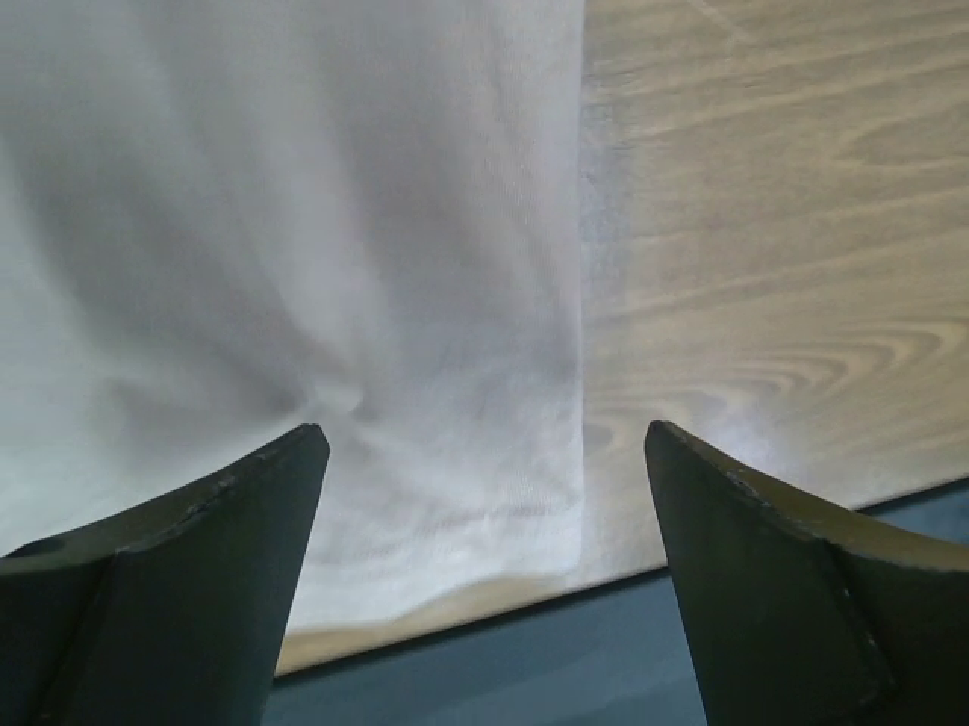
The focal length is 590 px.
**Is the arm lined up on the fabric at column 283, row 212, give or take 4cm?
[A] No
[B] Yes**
A

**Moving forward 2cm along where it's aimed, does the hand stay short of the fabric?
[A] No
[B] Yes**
B

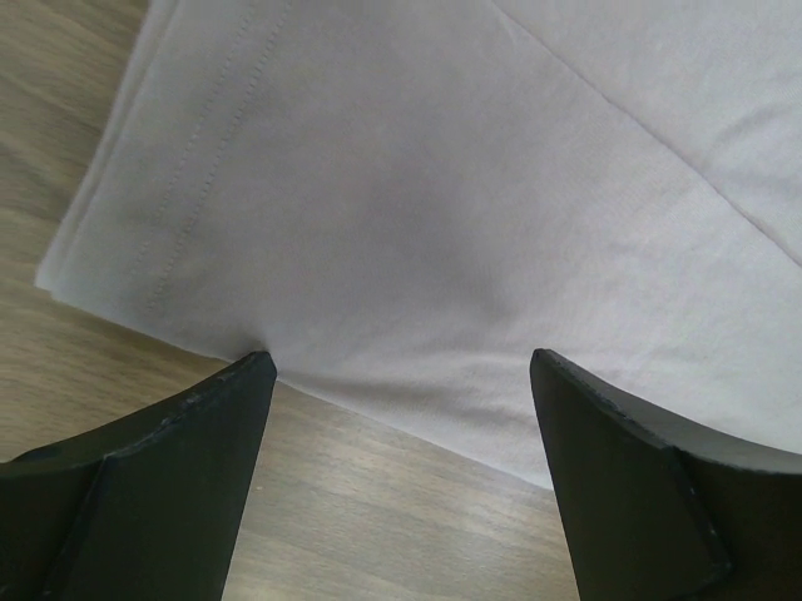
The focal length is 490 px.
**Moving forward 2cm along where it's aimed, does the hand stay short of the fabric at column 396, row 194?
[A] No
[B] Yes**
B

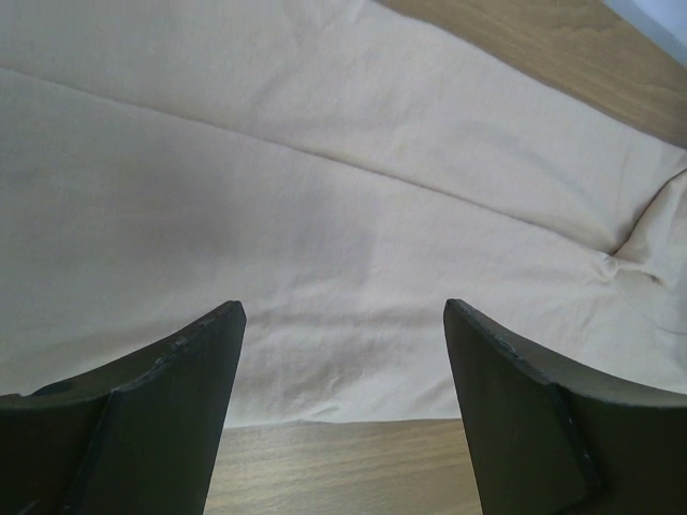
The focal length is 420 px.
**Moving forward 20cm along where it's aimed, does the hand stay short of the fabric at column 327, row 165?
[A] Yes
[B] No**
B

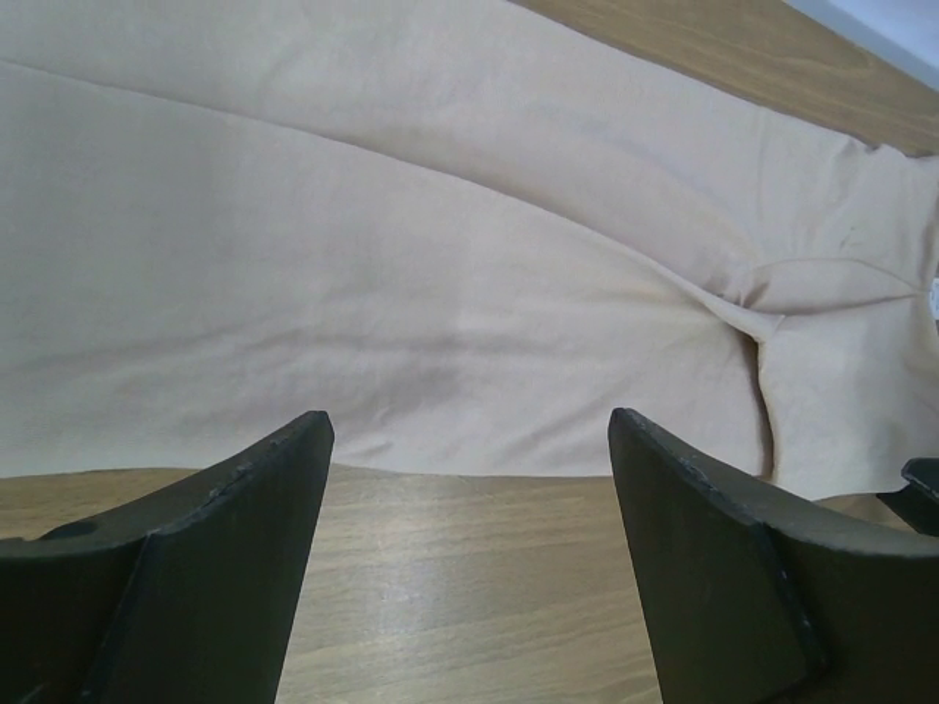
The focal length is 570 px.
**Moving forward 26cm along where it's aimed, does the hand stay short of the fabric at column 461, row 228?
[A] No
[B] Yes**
A

